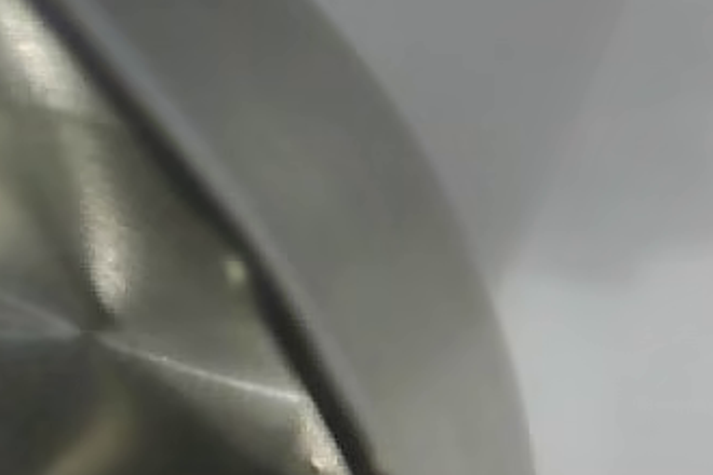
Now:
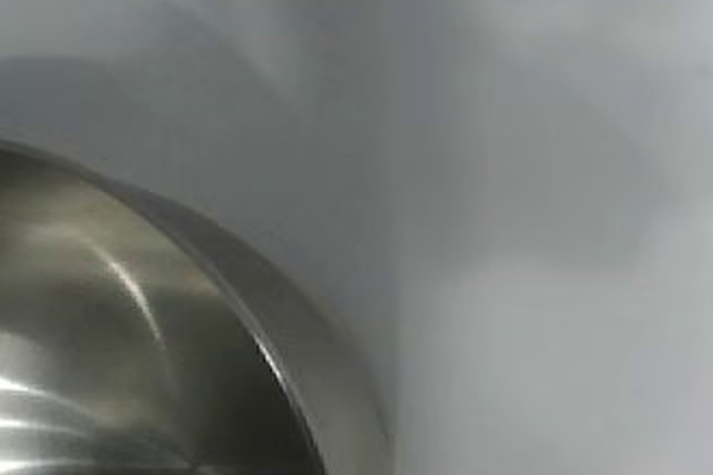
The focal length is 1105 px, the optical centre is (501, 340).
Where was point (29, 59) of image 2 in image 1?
out of view
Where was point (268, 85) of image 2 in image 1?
out of view
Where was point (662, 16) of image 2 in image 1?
out of view
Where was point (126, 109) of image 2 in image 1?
out of view
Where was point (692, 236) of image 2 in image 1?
out of view
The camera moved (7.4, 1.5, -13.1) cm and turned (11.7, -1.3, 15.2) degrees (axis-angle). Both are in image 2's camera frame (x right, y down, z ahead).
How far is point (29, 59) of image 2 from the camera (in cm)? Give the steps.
In image 1: out of view, so can't triangulate
Estimated depth ≈ 32.2 cm
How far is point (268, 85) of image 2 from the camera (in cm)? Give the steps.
In image 1: out of view, so can't triangulate
Estimated depth ≈ 30.3 cm
